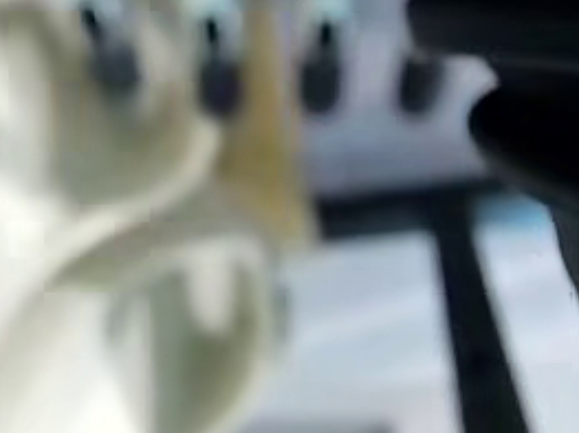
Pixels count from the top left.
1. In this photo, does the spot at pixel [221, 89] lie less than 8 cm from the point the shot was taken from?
no
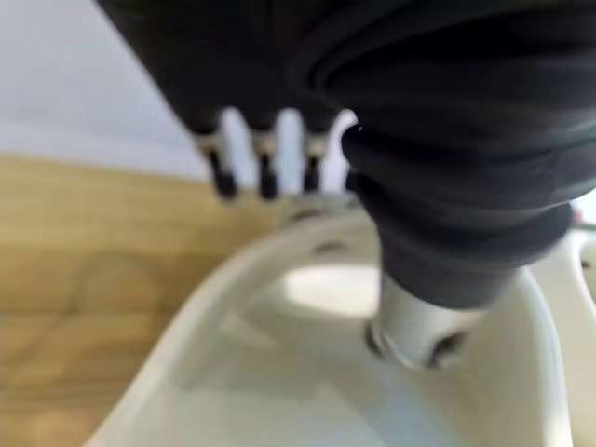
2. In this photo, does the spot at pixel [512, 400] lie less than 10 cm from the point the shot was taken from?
no
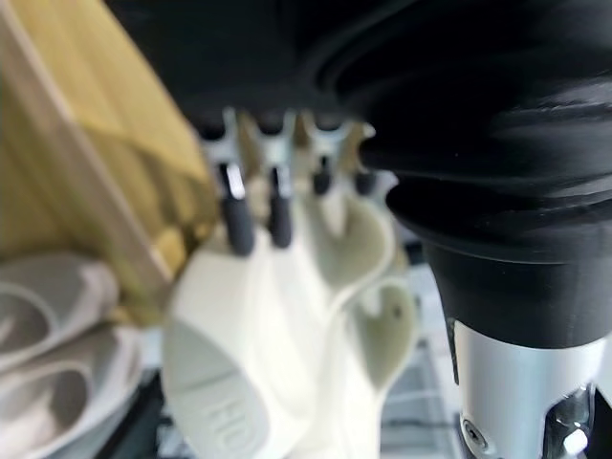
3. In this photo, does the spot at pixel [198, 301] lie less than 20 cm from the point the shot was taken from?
yes
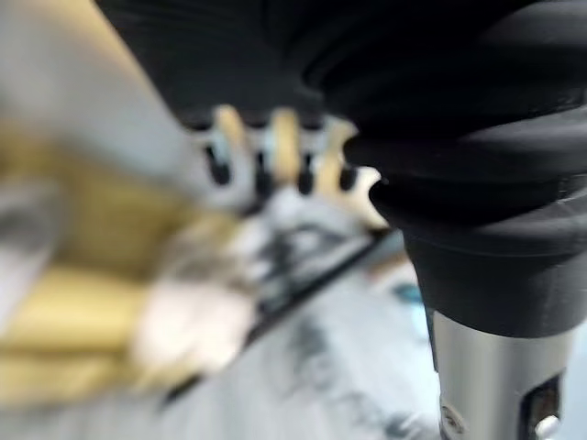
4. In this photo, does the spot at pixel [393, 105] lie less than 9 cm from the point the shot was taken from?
yes
